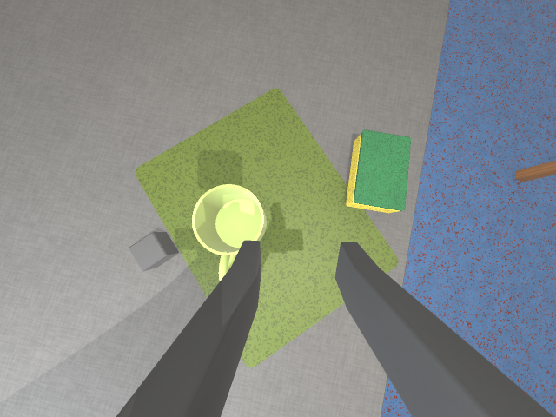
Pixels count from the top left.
Query: What's the depth to the block at pixel (153, 250)?
Result: 0.26 m
Query: How far away from the viewer does the mug at pixel (228, 221) sit?
Result: 0.29 m
Query: depth of point (29, 371)
Result: 0.27 m
Query: From this vantage point, how far off is the sponge at pixel (379, 172)?
Result: 0.27 m
Query: How much further away from here is point (494, 115) than point (256, 340)?
Result: 0.98 m
Query: In terms of distance from the camera, does point (377, 116) exceed point (487, 302)? True or false?
Result: false
Query: Tell me the distance from the viewpoint to point (430, 62).
Result: 0.34 m
Query: how far away is point (118, 108) from the camera in this shot
Result: 0.32 m
